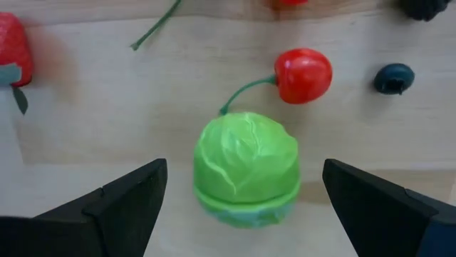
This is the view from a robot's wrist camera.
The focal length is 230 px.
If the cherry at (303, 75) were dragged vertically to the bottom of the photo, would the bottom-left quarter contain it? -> No.
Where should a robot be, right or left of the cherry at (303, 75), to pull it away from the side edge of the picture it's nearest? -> Left.
